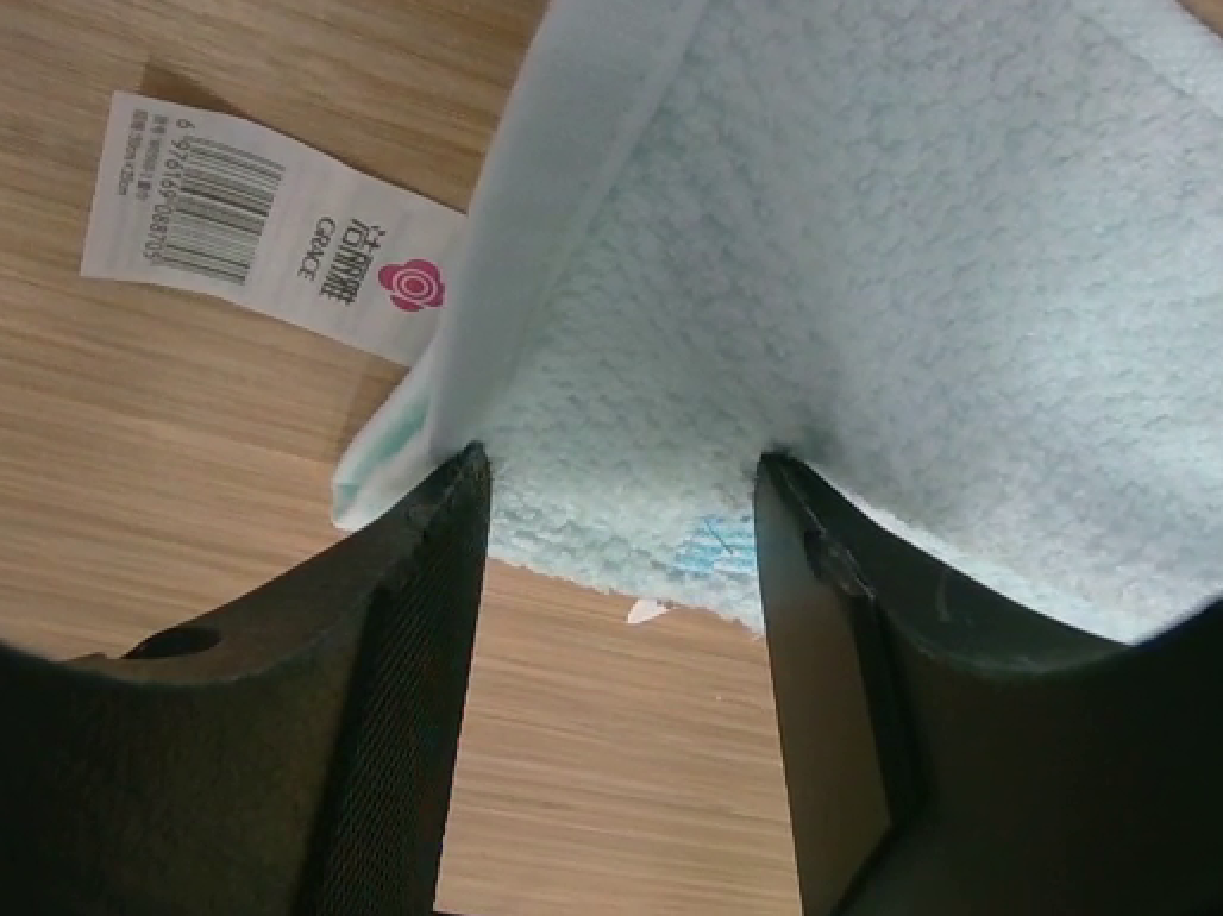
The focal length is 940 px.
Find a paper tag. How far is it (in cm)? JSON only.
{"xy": [210, 203], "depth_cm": 11.7}
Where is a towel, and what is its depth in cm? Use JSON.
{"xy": [876, 186], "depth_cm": 11.2}
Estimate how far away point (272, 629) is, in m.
0.077
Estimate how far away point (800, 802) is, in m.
0.109
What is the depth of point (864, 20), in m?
0.099
